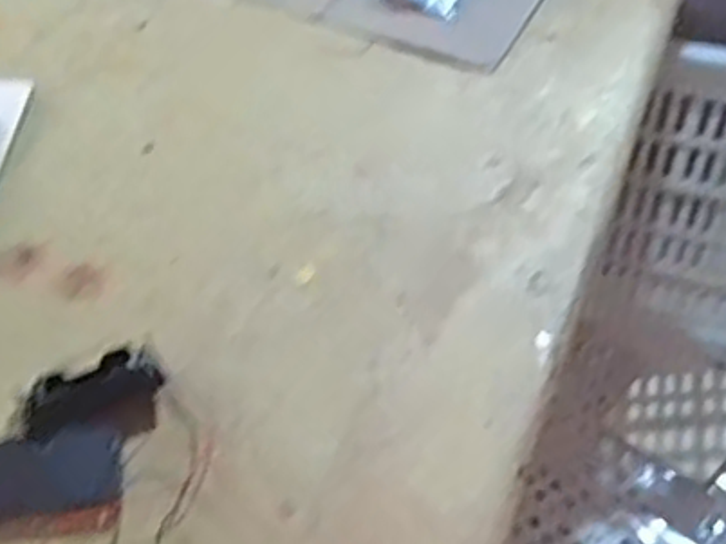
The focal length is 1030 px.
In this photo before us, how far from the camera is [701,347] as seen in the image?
91.4cm

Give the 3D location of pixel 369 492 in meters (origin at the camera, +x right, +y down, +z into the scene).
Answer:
(0.002, 0.084, 0.400)

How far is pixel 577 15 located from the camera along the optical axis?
0.590 m

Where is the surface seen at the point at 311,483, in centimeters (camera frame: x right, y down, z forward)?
(-2.0, 8.1, 40.3)

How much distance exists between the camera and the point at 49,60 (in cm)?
57.0

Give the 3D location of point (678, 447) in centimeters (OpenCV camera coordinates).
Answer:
(25.2, 14.0, 84.6)

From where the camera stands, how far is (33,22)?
1.948 ft

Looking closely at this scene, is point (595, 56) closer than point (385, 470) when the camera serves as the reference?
No

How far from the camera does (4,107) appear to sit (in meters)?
0.541

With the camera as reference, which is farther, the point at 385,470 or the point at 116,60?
the point at 116,60

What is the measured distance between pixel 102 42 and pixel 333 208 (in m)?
0.188

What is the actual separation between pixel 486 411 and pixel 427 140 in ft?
0.536

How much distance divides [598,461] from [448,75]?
43.6 cm

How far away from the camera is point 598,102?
534 millimetres

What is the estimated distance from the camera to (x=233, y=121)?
0.534 m

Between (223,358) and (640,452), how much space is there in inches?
20.41

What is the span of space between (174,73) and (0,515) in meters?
0.265

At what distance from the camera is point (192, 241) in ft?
1.599

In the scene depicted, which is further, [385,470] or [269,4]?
[269,4]

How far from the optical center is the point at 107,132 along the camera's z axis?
53.2cm
